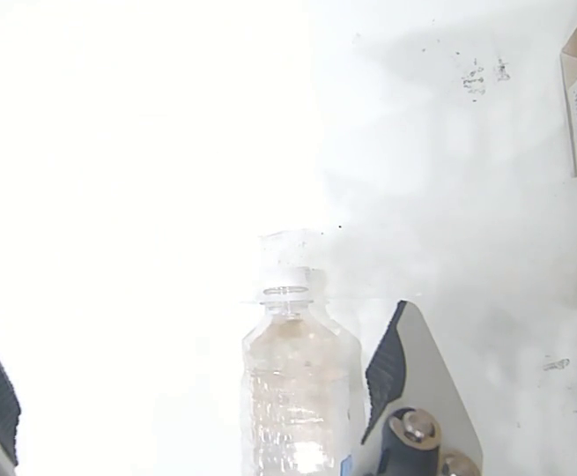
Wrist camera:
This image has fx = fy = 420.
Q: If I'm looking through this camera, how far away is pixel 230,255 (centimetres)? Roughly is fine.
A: 30 centimetres, roughly.
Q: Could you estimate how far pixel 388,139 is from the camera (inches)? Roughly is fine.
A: Estimated at 11 inches.
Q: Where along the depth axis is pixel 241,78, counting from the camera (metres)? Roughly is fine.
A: Somewhere near 0.31 metres.
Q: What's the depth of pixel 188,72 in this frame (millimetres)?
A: Estimated at 314 millimetres.
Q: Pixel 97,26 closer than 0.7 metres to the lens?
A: yes
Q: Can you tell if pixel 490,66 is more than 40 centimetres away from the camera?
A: no
